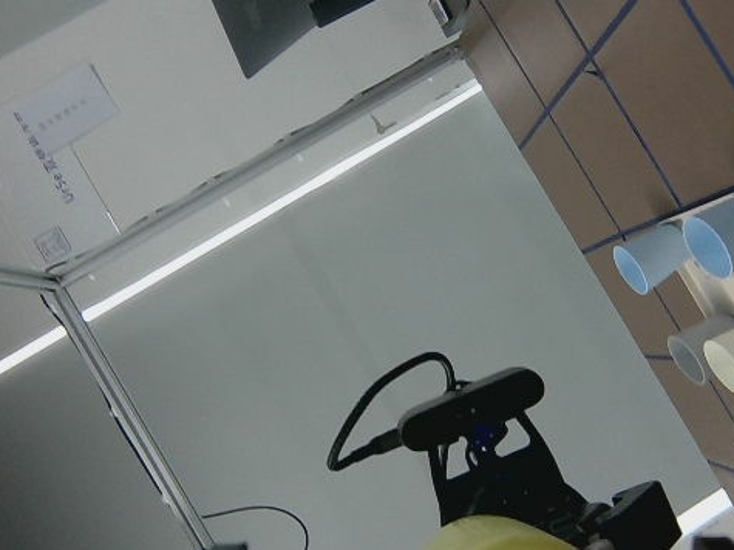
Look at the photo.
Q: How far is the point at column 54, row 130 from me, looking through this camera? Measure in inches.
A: Looks like 101.1 in.
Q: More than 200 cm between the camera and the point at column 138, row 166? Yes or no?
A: Yes
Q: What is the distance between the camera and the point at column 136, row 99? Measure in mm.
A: 2571 mm or so.
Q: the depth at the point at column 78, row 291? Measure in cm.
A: Close to 144.9 cm.
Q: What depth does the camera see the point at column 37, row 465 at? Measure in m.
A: Around 2.385 m.
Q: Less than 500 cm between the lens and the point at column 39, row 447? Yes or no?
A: Yes
